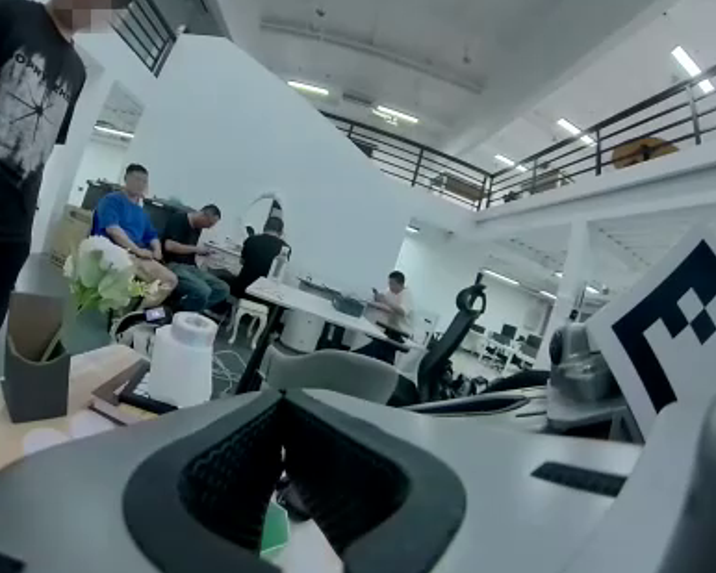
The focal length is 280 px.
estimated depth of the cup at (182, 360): 35 centimeters
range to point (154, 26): 215 centimeters
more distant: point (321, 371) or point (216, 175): point (216, 175)
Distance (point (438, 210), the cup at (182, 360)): 525 centimeters
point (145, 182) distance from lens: 160 centimeters
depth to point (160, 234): 199 centimeters
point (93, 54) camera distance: 146 centimeters
